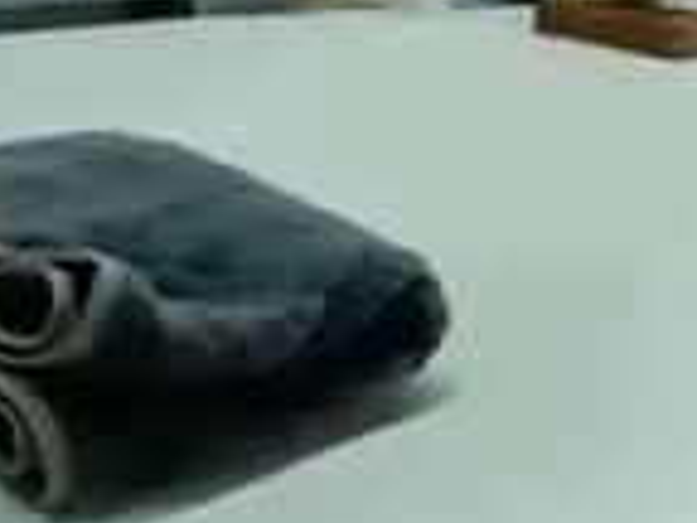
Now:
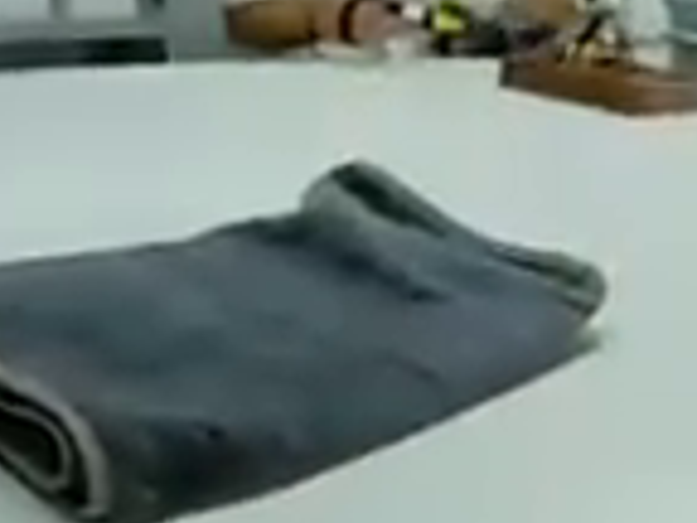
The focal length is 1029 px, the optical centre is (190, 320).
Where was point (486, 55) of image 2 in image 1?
[518, 2]
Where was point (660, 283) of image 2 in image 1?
[694, 233]
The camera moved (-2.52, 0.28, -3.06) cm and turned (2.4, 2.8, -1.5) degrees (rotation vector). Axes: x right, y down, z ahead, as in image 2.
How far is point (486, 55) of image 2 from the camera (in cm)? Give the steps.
In image 1: (518, 2)
Lens distortion: too large to triangulate
Depth by eye ≈ 184.7 cm
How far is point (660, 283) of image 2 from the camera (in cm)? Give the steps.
In image 1: (694, 233)
Lens distortion: too large to triangulate
Depth by eye ≈ 63.1 cm
